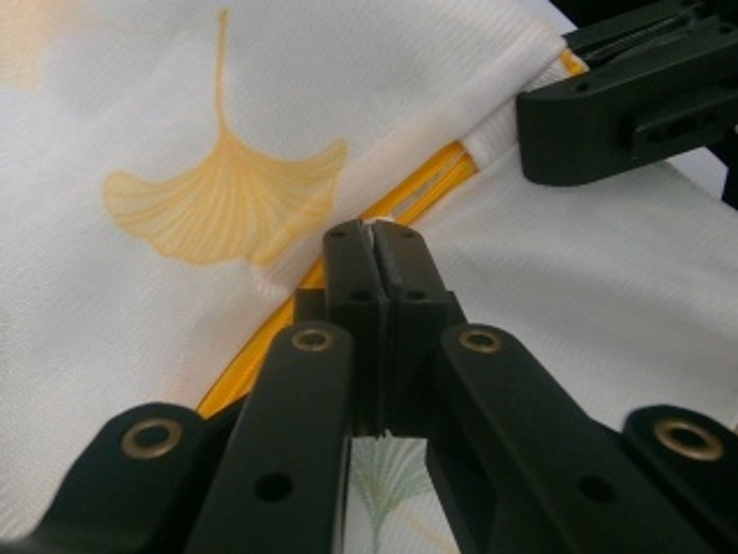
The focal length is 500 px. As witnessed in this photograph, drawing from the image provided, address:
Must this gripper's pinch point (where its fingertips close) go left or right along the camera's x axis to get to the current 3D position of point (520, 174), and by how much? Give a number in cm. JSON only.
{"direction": "right", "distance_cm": 3.8}

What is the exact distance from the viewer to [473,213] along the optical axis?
12.2 cm

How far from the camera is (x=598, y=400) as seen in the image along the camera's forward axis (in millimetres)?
132

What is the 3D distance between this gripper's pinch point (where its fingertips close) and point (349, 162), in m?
0.024

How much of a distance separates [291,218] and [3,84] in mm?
79

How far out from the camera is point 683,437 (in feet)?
0.203

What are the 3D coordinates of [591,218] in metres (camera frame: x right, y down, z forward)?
(0.055, -0.015, 0.128)

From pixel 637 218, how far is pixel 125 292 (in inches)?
4.87

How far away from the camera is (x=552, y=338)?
130 millimetres

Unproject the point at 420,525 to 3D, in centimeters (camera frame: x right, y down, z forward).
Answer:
(1.0, 4.8, 9.8)

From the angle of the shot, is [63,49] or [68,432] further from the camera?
[63,49]

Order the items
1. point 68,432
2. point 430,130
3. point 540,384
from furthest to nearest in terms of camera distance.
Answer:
point 430,130
point 68,432
point 540,384

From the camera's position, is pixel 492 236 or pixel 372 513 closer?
pixel 372 513

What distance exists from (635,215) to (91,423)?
134 mm

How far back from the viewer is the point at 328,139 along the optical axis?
0.125 m

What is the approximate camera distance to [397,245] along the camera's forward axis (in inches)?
3.84

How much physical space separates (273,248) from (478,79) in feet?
0.194

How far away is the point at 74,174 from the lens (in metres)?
0.113

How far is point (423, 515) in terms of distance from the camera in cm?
9.9

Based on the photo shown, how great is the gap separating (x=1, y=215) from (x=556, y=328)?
132mm

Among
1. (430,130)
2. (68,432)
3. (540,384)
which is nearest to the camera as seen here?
(540,384)

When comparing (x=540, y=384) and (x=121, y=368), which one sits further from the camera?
(x=121, y=368)

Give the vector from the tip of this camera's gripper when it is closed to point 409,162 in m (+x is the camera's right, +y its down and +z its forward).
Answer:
(0.012, -0.021, 0.007)

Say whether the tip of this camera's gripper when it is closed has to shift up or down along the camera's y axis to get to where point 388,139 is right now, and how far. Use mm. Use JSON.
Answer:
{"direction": "up", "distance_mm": 27}

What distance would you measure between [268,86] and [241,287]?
0.054m

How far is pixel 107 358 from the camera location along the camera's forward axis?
93mm

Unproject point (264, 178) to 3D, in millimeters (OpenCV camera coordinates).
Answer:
(-24, -22, 113)
